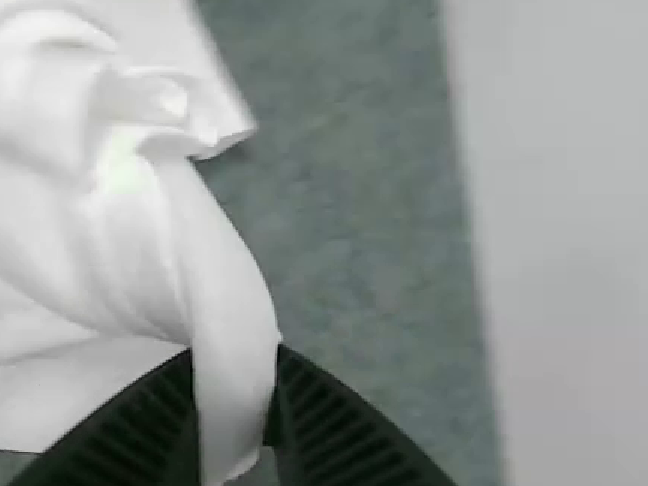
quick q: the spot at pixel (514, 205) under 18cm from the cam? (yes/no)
No.
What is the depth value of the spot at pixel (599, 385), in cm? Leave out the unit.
37.6
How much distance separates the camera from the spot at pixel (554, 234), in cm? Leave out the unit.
37.9
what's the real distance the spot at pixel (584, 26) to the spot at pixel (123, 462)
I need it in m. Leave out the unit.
0.333
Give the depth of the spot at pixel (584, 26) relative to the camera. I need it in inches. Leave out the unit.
13.8
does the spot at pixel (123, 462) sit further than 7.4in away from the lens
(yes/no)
No.
